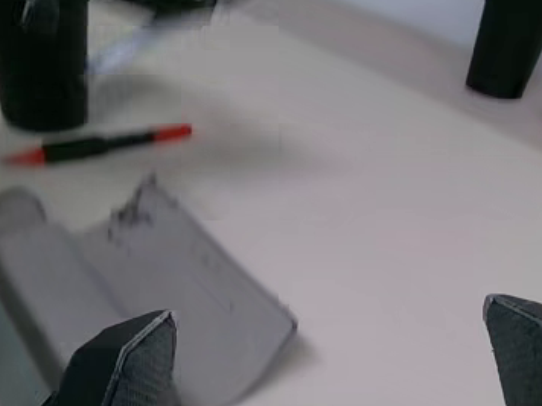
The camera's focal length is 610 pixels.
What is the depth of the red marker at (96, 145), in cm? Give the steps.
Actual size ≈ 13.3 cm
Endpoints: (4, 161), (191, 130)
Size in the image = √((191 - 4)² + (161 - 130)²) = 190 px
Distance = focal length × actual size / size in the image = 610 × 13.3 / 190 = 42.7 cm
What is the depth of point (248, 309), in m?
0.271
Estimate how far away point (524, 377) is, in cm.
8.8
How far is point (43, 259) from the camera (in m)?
0.297
